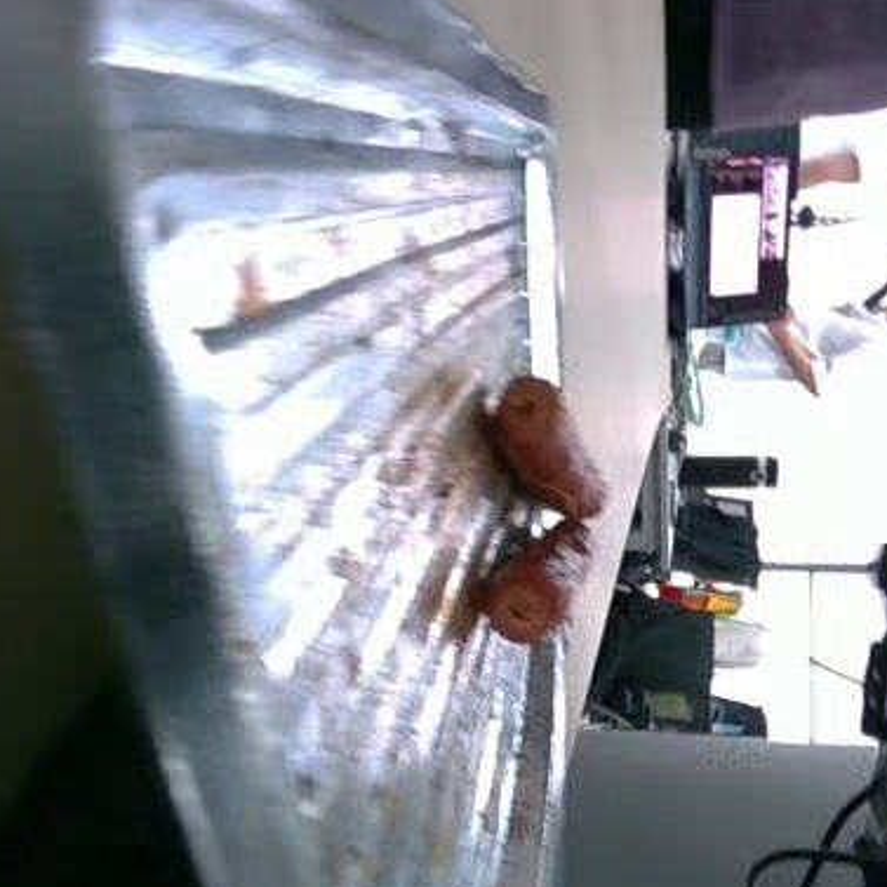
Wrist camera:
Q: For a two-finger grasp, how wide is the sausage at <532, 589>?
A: 1.5 centimeters.
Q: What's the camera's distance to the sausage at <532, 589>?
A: 18.6 centimeters.
